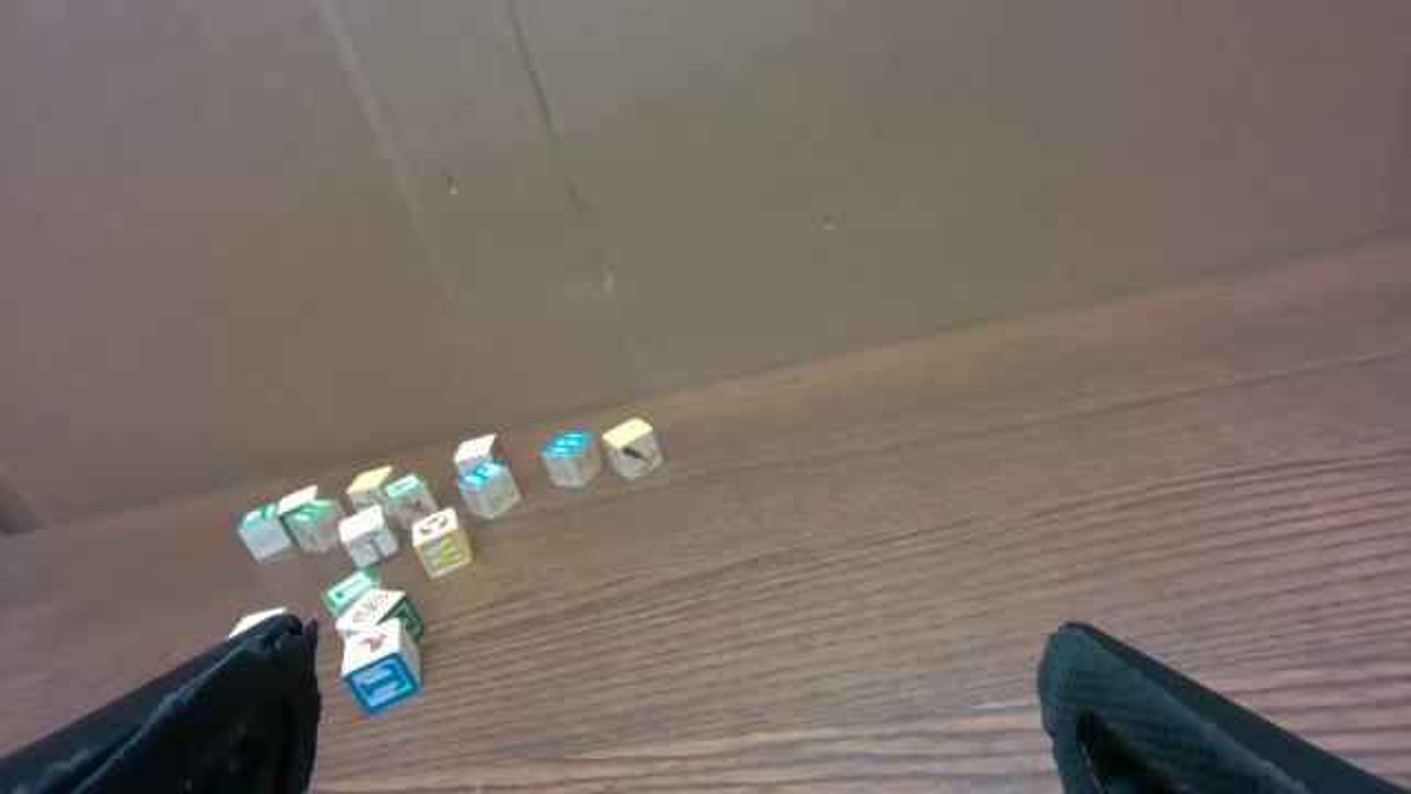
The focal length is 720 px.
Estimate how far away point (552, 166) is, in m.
0.577
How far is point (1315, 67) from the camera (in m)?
0.494
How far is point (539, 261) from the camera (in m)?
0.615
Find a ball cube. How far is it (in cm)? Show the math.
Pixel: (569, 453)
Opposite edges: (562, 432), (581, 483)
Size in the image = √((581 − 562)² + (483 − 432)²) = 54 px
Real size ≈ 4.2 cm
Depth = focal length × real size ÷ size in the image = 720 × 4.2 ÷ 54 = 56.0 cm
